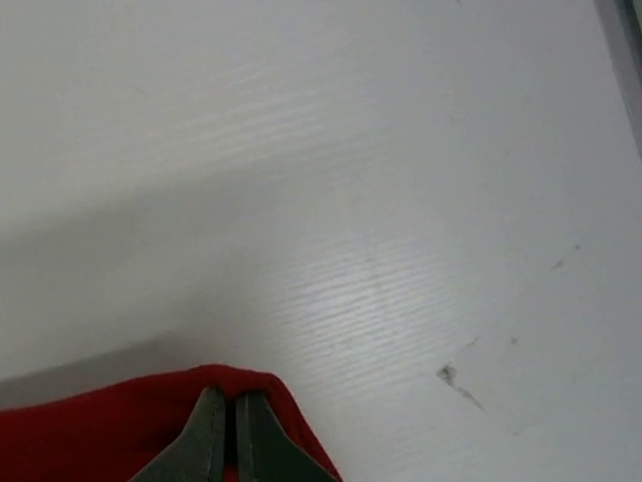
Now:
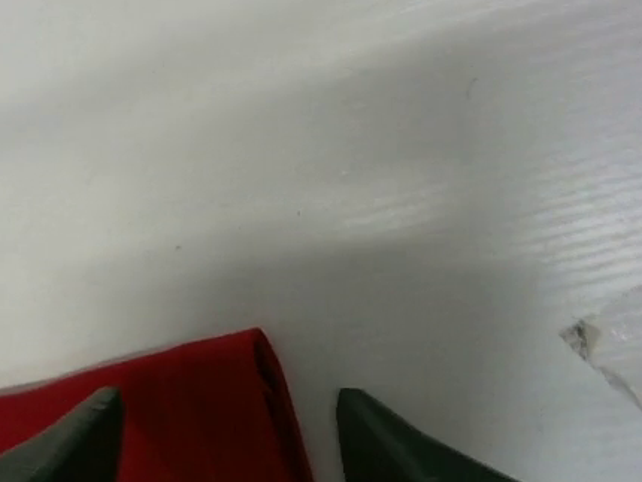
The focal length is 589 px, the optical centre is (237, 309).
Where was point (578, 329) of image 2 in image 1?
[445, 370]
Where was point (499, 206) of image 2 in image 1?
[396, 308]
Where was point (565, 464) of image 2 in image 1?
[449, 446]
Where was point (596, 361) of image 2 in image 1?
[455, 386]
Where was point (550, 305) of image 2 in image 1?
[429, 359]
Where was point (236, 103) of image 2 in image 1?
[240, 257]
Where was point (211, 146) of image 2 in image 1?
[225, 284]
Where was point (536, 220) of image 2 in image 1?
[416, 314]
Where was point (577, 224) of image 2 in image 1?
[435, 315]
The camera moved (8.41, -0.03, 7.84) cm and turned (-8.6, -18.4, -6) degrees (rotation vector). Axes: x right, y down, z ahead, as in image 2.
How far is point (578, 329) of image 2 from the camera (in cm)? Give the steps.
In image 1: (445, 370)
Lens distortion: small
With the camera's turn undone = (445, 370) rotated by (8.6, 18.4, 6) degrees = (687, 320)
Disparity in x = 687 - 578 = 109 px
Pixels from centre = 687 - 237 = 450 px
Depth = (focal length * move right - pixels from centre * move ahead) / disparity = (589 * 8.41 - 450 * 7.84) / 109 = (4953.49 - 3528) / 109 = 1425.49 / 109 = 13.1 cm
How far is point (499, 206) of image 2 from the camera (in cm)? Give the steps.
In image 1: (396, 308)
Lens distortion: small
With the camera's turn undone = (396, 308) rotated by (8.6, 18.4, 6) degrees = (634, 242)
Disparity in x = 634 - 499 = 135 px
Pixels from centre = 634 - 237 = 397 px
Depth = (focal length * move right - pixels from centre * move ahead) / disparity = (589 * 8.41 - 397 * 7.84) / 135 = (4953.49 - 3112.48) / 135 = 1841.01 / 135 = 13.6 cm
